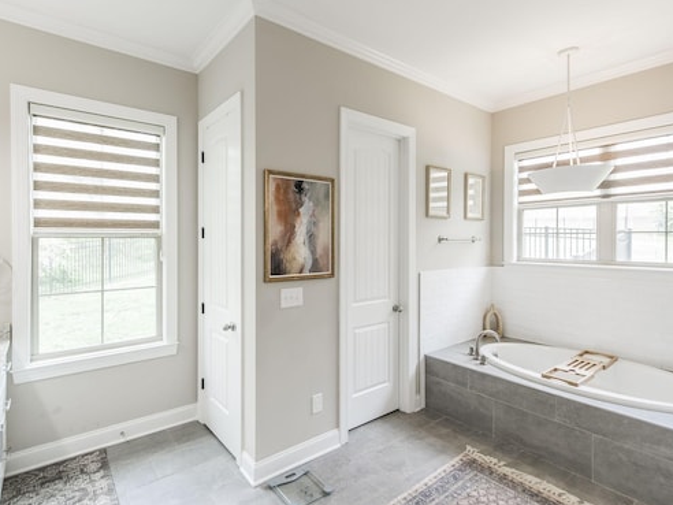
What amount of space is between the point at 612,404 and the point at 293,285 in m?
2.03

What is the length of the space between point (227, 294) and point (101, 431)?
1249mm

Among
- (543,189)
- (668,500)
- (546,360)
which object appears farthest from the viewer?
(546,360)

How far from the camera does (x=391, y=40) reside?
2530mm

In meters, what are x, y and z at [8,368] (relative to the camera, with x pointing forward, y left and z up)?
(2.03, 1.93, -0.68)

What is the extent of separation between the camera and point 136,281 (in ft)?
8.40

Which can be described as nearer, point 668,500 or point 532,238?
point 668,500

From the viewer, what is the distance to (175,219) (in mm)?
2636

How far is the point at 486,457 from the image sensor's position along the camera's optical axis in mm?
2540

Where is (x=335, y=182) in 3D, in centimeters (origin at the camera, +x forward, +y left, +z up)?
(246, 2, 47)

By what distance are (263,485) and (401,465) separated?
87cm

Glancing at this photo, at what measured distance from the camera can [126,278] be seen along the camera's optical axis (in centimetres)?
252

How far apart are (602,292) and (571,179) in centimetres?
121

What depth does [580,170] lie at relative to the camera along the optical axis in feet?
8.29

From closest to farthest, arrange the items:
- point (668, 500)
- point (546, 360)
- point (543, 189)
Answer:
point (668, 500) < point (543, 189) < point (546, 360)

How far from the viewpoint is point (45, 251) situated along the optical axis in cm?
220

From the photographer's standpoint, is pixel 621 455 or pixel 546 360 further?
pixel 546 360

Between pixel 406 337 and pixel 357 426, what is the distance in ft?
2.54

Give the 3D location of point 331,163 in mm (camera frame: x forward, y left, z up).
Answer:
(2439, 42, 595)

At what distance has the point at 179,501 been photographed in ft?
6.42

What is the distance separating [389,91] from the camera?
2823 millimetres

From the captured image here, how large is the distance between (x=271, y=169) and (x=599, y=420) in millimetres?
2438

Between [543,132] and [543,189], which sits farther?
[543,132]
